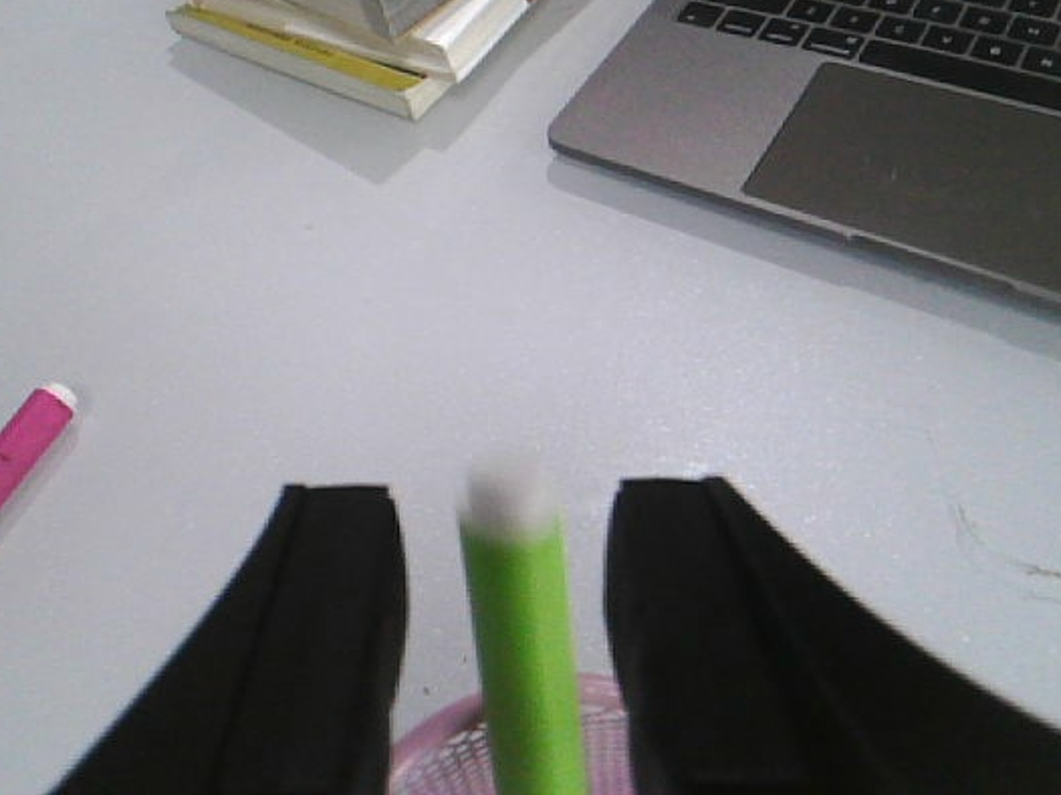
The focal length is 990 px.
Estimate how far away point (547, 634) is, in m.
0.140
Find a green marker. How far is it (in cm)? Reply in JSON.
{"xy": [509, 493], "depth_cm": 30.9}
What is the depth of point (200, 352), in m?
0.367
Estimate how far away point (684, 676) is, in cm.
8.4
